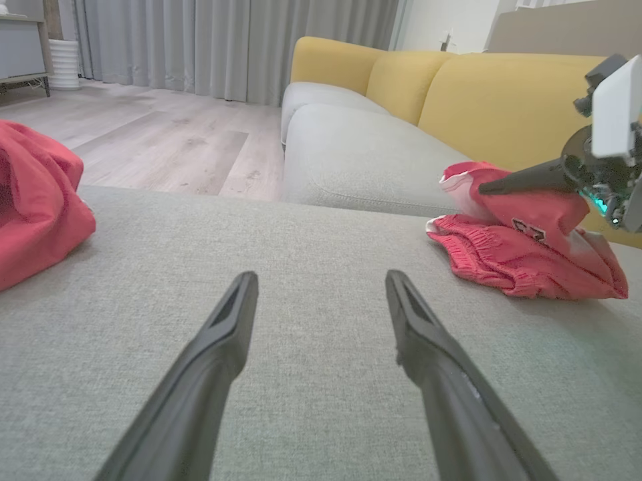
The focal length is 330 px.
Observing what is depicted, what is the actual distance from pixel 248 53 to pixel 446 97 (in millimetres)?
2562

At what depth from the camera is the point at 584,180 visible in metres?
0.246

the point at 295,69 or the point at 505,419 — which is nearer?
the point at 505,419

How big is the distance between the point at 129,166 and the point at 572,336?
160.8 cm

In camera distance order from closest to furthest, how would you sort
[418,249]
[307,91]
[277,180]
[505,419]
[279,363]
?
1. [505,419]
2. [279,363]
3. [418,249]
4. [277,180]
5. [307,91]

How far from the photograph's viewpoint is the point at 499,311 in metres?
0.270

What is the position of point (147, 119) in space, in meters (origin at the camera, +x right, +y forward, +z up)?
(-1.142, 2.164, 0.800)

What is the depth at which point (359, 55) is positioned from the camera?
2.537 meters

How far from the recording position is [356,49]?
2560 mm

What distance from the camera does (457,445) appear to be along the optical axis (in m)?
0.059

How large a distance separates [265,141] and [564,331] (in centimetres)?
211.3

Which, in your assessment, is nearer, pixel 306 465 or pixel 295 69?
pixel 306 465

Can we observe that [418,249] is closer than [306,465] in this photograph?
No

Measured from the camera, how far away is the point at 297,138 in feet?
3.419

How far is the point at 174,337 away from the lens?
200 millimetres

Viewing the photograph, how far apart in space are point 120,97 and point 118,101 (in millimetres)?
181

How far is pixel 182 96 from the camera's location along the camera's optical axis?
10.387 feet

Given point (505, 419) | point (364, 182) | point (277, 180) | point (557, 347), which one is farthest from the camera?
point (277, 180)

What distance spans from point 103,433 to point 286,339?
0.107 metres

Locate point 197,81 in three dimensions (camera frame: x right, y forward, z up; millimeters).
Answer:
(-1232, 3307, 1595)

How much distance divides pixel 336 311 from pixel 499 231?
174mm

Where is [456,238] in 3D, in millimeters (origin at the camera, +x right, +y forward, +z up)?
(133, 322, 1)

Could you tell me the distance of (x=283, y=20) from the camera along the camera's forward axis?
3144 millimetres
